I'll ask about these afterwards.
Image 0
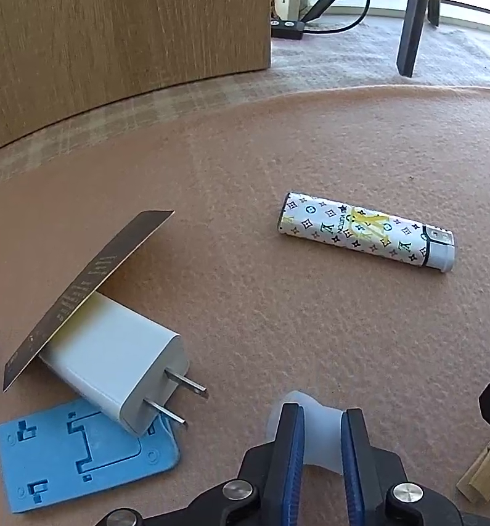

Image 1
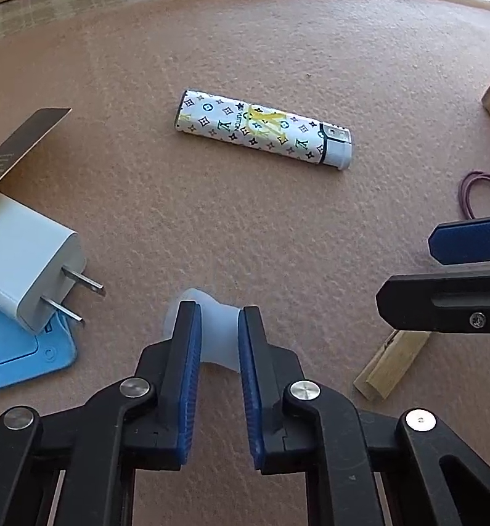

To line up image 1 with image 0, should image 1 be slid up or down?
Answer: down
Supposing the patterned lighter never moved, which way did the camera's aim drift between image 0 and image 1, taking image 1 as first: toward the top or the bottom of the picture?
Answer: the top
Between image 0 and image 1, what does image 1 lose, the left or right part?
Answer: left
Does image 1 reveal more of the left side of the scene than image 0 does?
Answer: no
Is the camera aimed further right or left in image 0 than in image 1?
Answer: left
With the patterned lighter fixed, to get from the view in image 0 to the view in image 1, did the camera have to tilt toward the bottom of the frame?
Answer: yes
